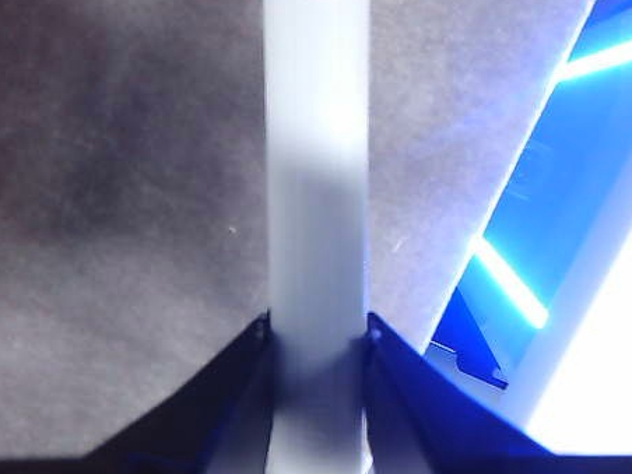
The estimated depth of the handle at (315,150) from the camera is 10.6 centimeters.
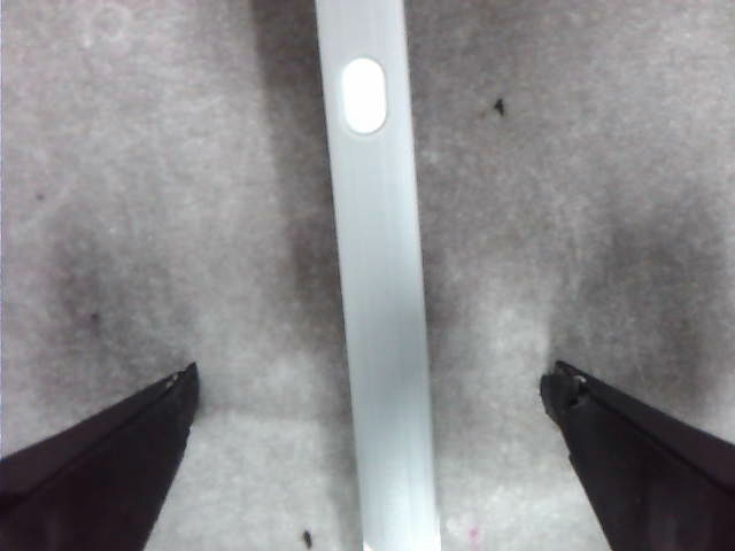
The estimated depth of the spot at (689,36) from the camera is 13.5 centimeters.
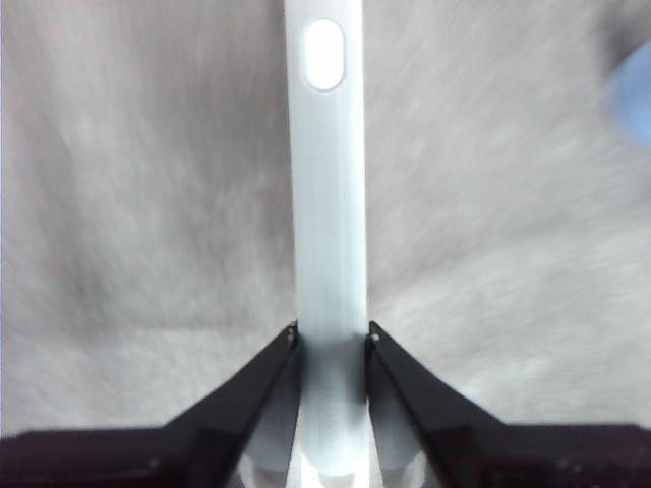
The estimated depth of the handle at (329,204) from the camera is 11.2 centimeters.
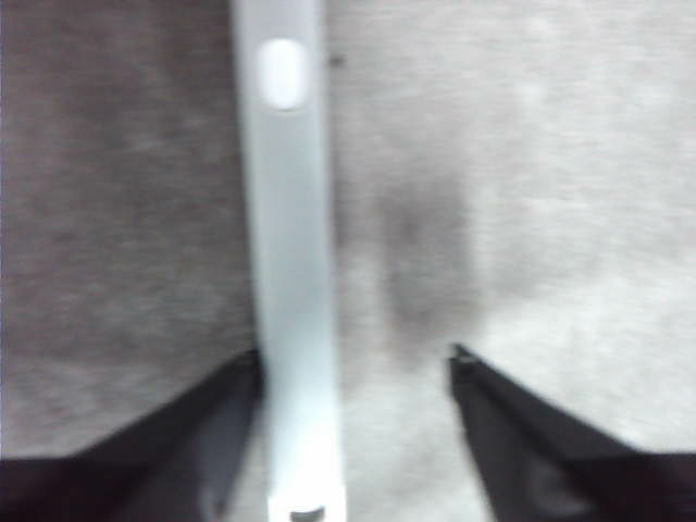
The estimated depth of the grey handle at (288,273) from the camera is 12.1 centimeters.
